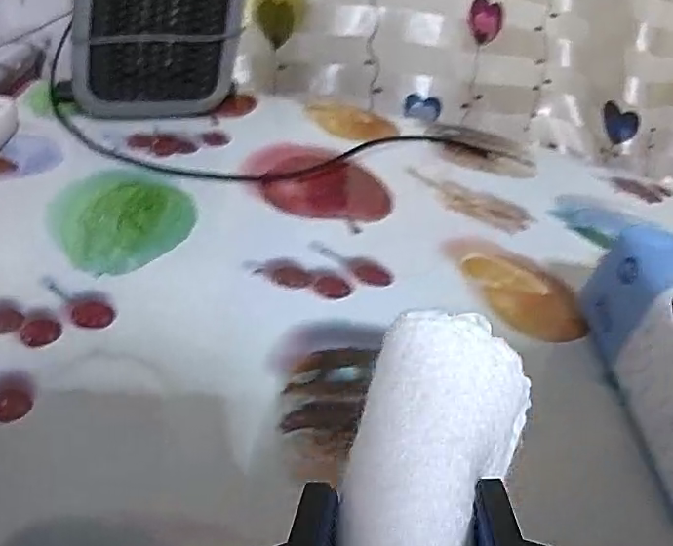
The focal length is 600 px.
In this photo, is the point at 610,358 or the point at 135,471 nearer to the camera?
the point at 135,471

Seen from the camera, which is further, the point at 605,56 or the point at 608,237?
the point at 605,56

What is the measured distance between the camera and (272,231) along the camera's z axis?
1.059 ft

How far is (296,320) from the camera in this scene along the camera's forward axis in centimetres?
26.9

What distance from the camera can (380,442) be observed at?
0.113 meters

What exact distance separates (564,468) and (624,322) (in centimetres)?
8.2

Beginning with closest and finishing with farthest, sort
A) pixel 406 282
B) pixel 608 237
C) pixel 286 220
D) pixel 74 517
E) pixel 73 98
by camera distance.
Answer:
pixel 74 517 → pixel 406 282 → pixel 286 220 → pixel 608 237 → pixel 73 98

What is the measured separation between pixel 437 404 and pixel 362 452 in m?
0.018

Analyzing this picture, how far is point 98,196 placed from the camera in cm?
32.4

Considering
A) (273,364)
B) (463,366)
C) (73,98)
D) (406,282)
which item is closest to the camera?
(463,366)

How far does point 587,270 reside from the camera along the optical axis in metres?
0.349

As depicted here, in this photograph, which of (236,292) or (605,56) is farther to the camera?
(605,56)

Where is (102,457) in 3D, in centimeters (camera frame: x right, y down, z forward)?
(-8.4, 6.3, 19.5)

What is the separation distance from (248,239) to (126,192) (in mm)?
83

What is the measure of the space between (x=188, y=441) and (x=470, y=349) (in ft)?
0.404

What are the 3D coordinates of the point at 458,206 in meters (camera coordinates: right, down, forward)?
(0.078, -0.044, 0.382)

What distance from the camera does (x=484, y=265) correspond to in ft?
1.085

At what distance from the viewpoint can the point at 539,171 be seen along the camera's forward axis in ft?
1.497

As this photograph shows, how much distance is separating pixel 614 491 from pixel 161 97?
0.369 meters

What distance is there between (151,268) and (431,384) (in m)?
0.196

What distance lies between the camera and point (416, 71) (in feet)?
1.833

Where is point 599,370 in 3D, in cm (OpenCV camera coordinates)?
(13.1, 4.7, 27.7)

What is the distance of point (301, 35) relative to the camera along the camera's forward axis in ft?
1.774
